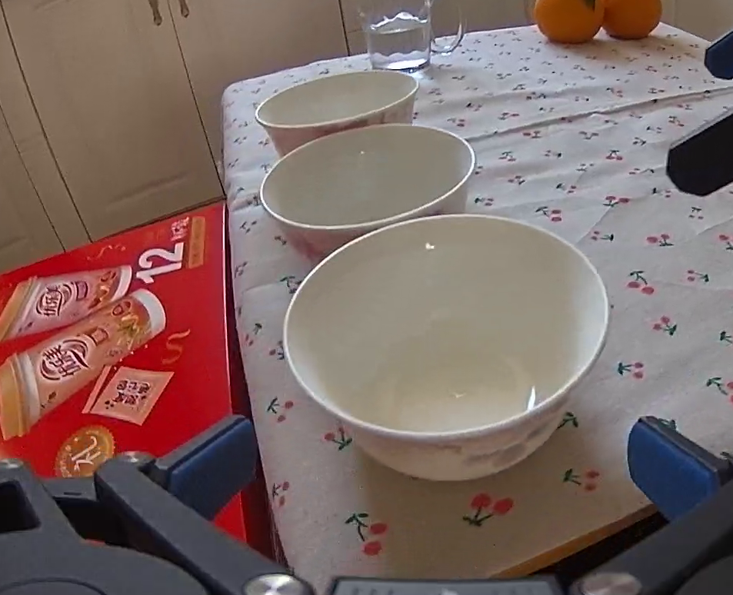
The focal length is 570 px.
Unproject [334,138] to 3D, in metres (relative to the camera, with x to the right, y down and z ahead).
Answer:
(-0.020, -0.091, 0.322)

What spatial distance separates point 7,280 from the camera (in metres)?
0.43

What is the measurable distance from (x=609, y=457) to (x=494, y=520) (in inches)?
1.94

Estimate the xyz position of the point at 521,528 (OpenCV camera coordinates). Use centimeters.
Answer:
(5.0, 7.8, 17.7)

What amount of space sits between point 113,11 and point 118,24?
0.03 meters

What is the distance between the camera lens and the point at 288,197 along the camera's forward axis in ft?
0.98

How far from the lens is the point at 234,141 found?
1.582ft

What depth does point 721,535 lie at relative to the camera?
0.205 ft

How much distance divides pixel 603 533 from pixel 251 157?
1.232 feet

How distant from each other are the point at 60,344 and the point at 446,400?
0.891 ft

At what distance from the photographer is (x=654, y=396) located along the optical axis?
207 millimetres

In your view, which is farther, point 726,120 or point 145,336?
point 145,336

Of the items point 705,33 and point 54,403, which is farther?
point 705,33

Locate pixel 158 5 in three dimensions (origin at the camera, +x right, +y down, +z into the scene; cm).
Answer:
(-47.0, -62.2, 107.5)

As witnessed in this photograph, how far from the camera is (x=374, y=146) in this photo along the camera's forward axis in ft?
1.06

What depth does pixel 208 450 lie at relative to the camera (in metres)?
0.11

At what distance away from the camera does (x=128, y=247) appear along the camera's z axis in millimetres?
427

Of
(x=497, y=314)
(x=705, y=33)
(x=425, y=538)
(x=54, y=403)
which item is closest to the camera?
(x=425, y=538)

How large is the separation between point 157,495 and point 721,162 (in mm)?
165

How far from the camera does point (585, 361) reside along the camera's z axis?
16.5 centimetres

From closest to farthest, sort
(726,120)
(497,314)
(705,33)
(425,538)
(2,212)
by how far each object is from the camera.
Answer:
(726,120) < (425,538) < (497,314) < (705,33) < (2,212)

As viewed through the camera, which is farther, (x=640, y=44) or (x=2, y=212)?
(x=2, y=212)

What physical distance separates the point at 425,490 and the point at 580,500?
5.5 centimetres
